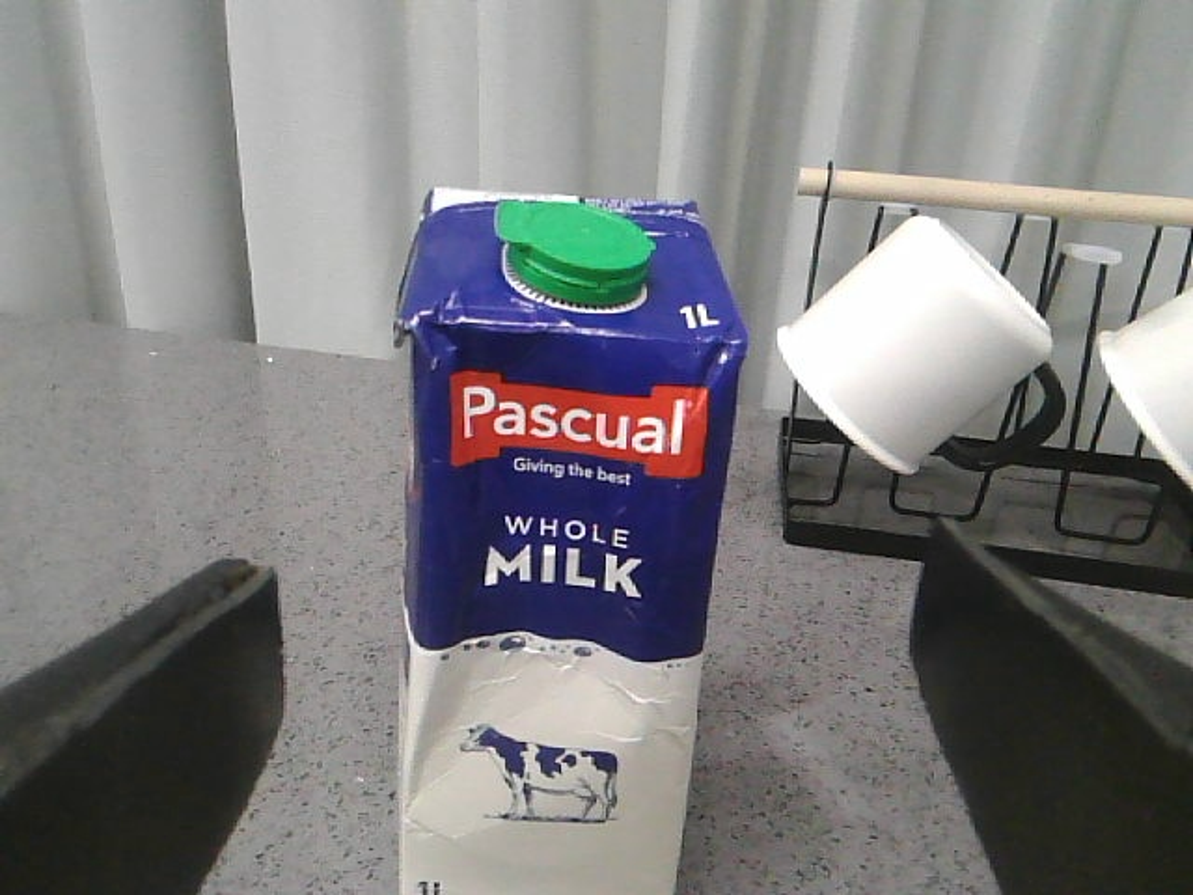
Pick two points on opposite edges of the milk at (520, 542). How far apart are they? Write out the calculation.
Actual span ≈ 6.8 cm
Edges: (409, 542), (714, 542)
Apparent span = 714 - 409 = 305 px
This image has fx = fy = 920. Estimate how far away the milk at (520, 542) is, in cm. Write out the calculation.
Depth = focal length · actual span / apparent span = 920 · 6.8 / 305 = 20.5 cm
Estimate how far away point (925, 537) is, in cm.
46.7
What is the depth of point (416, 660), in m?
0.21
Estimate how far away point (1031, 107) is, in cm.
53.9
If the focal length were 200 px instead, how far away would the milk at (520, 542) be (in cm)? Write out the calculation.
Depth = focal length · actual span / apparent span = 200 · 6.8 / 305 = 4.5 cm
